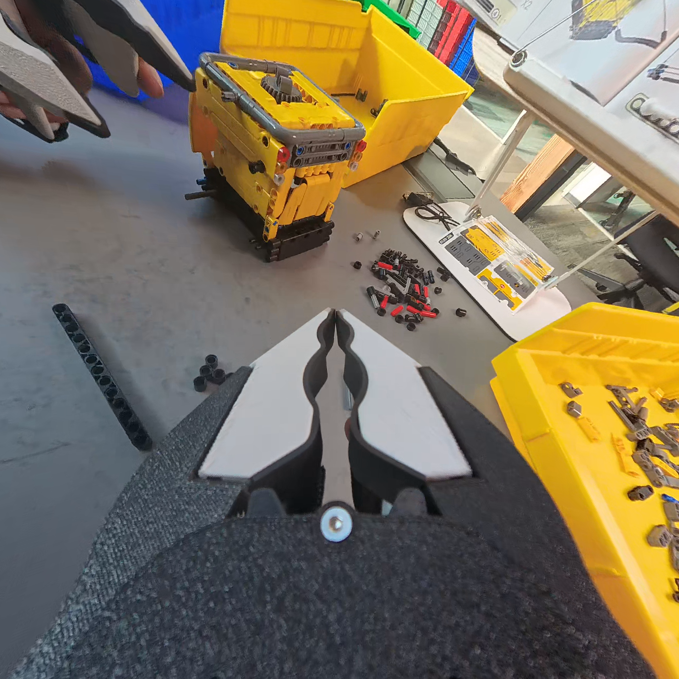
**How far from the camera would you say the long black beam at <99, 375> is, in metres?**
Maybe 0.158 metres.

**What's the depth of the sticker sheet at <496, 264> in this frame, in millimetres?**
Looks like 356 millimetres.

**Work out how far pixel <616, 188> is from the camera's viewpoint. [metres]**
I'd estimate 3.151 metres.

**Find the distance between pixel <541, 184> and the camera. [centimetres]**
206.8 centimetres, roughly.

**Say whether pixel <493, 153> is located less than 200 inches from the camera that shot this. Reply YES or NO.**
YES.

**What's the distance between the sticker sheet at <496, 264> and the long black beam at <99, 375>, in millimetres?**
My estimate is 400 millimetres.

